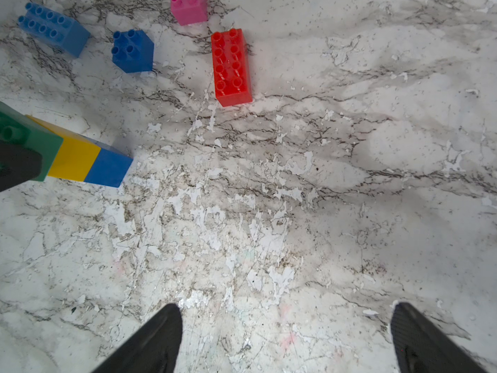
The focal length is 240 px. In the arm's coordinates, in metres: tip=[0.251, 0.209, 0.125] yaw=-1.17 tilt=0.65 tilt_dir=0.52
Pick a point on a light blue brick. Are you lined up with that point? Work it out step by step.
Light blue brick: pixel (53, 29)
Spot straight below the gripper: (293, 271)
Gap right in the image ≈ -0.255 m
Gap up in the image ≈ 0.230 m
Image right, in the arm's axes = (cos(yaw), sin(yaw)) = (cos(-1.17), sin(-1.17)) = (0.390, -0.921)
Image up, in the arm's axes = (-sin(yaw), cos(yaw)) = (0.921, 0.390)
Move = gap right × image right + gap up × image up = -0.255 × (0.390, -0.921) + 0.230 × (0.921, 0.390) = (0.112, 0.325) m
Target = tip + move = (0.251, 0.209) + (0.112, 0.325) = (0.363, 0.534) m
Distance to move = √(0.112² + 0.325²) = 0.344 m
Lined up (within 0.02 m)? 0.344 ≥ 0.02, so no
